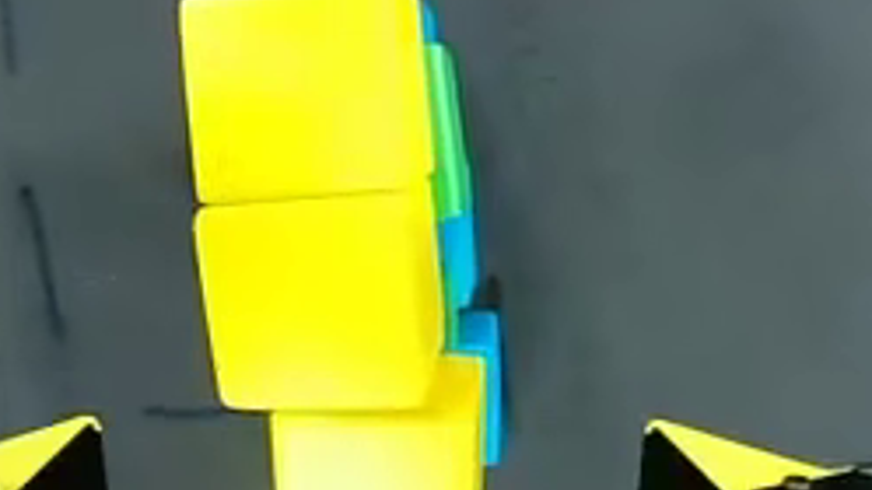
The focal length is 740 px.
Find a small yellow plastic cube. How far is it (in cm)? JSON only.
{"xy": [320, 288], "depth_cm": 9.8}
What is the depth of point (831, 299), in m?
0.166
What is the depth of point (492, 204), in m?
0.182
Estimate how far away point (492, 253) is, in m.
0.183
